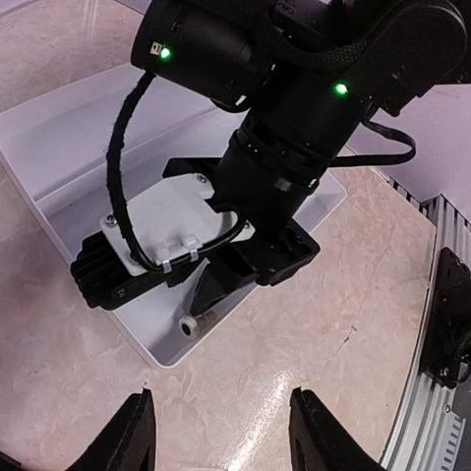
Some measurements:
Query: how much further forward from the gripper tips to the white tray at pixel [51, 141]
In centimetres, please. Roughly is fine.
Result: About 26 centimetres.
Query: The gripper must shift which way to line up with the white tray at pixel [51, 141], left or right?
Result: Left.
